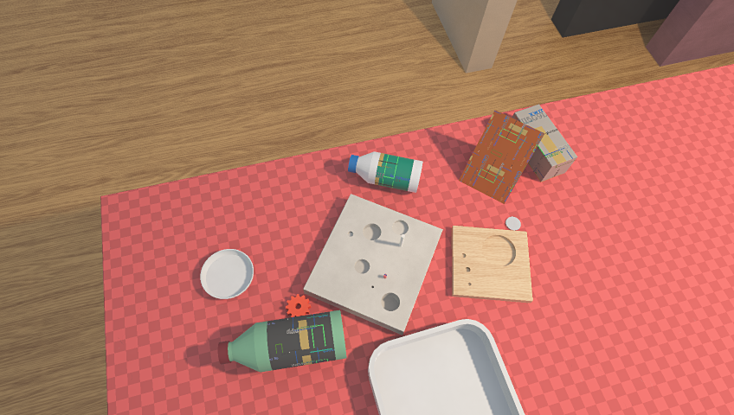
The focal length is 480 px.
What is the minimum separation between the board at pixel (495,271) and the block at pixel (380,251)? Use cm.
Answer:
2
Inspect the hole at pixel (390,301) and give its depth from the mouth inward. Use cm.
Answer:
2
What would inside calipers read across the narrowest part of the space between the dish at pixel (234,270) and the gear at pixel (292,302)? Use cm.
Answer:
6
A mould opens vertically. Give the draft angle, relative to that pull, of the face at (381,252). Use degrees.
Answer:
90
